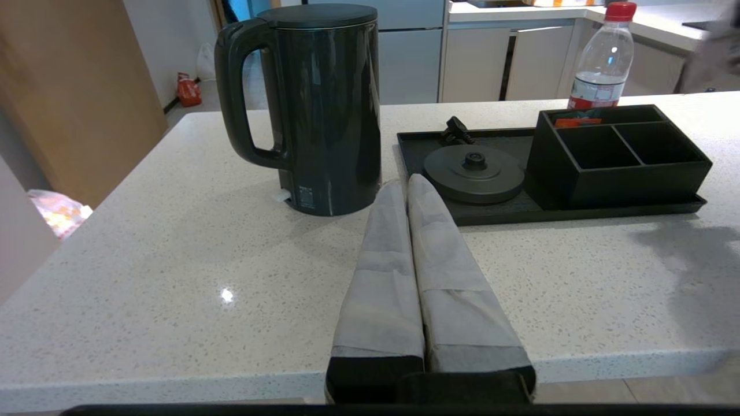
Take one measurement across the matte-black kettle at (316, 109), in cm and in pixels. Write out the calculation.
True size ≈ 17.4 cm
Edge pixels: (222, 112), (379, 108)
Size in the image = sqrt((379 - 222)^2 + (112 - 108)^2) = 157 px
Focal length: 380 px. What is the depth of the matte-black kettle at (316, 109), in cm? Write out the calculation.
Depth = focal length * true size / size in the image = 380 * 17.4 / 157 = 42.1 cm
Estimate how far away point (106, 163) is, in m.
2.039
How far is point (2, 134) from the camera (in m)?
1.511
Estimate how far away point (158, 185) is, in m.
0.546
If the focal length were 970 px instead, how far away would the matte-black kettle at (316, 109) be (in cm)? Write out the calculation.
Depth = focal length * true size / size in the image = 970 * 17.4 / 157 = 107.5 cm
